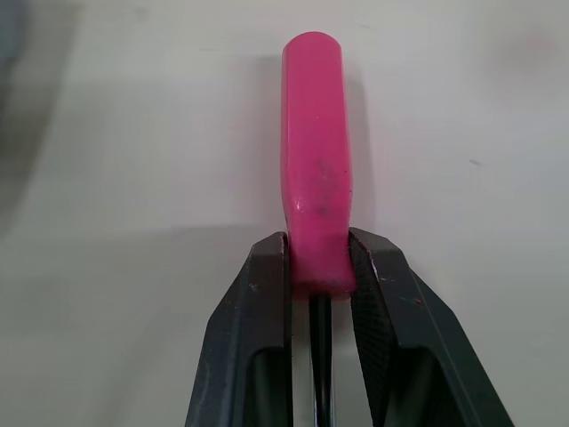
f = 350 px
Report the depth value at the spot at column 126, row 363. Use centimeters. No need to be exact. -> approx. 9 cm
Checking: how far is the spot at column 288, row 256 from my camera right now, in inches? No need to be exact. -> approx. 3 in
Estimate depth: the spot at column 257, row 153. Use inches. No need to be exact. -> approx. 4 in
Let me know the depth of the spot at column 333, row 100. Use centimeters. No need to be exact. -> approx. 10 cm
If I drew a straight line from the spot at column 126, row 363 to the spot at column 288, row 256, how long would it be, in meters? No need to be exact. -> approx. 0.05 m
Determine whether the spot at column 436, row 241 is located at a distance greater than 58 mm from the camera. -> yes
